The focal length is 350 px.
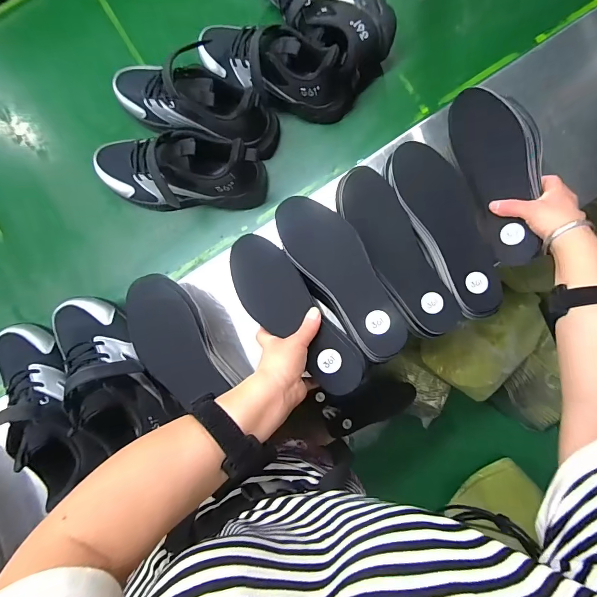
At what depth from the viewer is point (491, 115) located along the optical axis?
0.431 m

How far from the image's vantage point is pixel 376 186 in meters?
0.445

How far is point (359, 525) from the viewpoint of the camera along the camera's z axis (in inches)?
10.22

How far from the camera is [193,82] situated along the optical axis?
46.7 cm

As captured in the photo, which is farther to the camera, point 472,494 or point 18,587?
point 472,494

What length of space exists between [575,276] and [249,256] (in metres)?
0.354

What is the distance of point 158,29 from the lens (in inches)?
22.28

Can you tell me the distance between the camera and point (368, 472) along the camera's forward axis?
0.998 meters

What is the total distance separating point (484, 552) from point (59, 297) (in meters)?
0.599

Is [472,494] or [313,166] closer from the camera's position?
[313,166]

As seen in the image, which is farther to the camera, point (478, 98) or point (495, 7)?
point (495, 7)

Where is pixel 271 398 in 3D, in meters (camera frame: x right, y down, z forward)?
(-0.023, 0.092, 0.323)

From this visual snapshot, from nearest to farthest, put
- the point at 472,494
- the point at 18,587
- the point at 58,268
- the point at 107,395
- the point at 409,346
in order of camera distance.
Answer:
the point at 18,587, the point at 107,395, the point at 58,268, the point at 409,346, the point at 472,494

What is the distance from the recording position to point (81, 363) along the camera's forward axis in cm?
44.3

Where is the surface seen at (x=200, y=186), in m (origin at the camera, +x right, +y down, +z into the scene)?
(-0.130, -0.151, 0.471)

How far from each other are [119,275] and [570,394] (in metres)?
0.596

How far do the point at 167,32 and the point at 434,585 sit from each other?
0.762 meters

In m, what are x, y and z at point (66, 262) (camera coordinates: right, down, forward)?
(-0.351, -0.055, 0.551)

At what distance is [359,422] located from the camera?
3.250 ft

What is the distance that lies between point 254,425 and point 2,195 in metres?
0.566

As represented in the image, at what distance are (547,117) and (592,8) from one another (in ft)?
0.580

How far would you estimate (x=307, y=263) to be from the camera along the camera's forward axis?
1.307ft

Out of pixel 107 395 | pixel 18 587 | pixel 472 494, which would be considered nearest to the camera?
pixel 18 587
